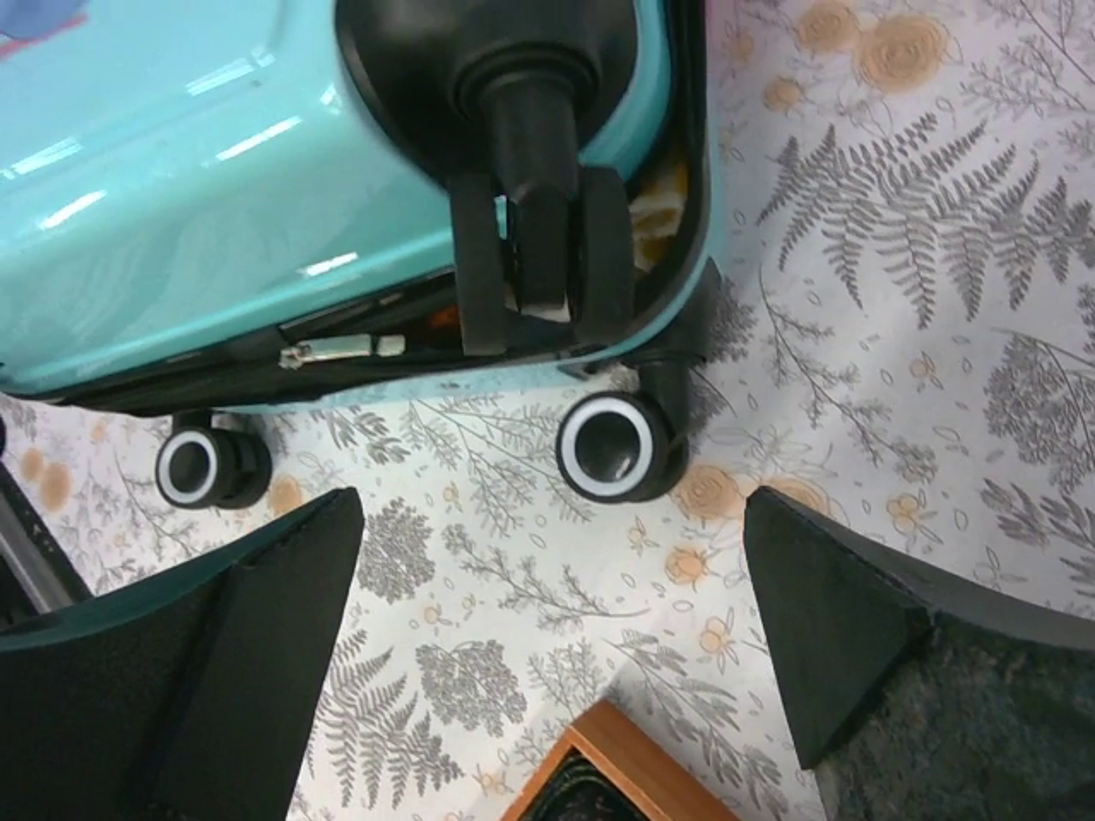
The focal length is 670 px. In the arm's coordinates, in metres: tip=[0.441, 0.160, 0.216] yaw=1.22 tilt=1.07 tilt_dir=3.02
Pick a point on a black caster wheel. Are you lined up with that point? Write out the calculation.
Black caster wheel: pixel (613, 452)
Spot straight below the gripper: (715, 513)
Error right in the image ≈ -0.038 m
Error up in the image ≈ 0.029 m
Image right, in the arm's axes = (cos(yaw), sin(yaw)) = (cos(1.22), sin(1.22)) = (0.344, 0.939)
Image up, in the arm's axes = (-sin(yaw), cos(yaw)) = (-0.939, 0.344)
Move = error right × image right + error up × image up = -0.038 × (0.344, 0.939) + 0.029 × (-0.939, 0.344) = (-0.040, -0.026) m
Goal = tip + move = (0.441, 0.160) + (-0.040, -0.026) = (0.401, 0.134) m
Distance to move = √((-0.040)² + (-0.026)²) = 0.048 m
Lined up (within 0.02 m)? 0.048 ≥ 0.02, so no
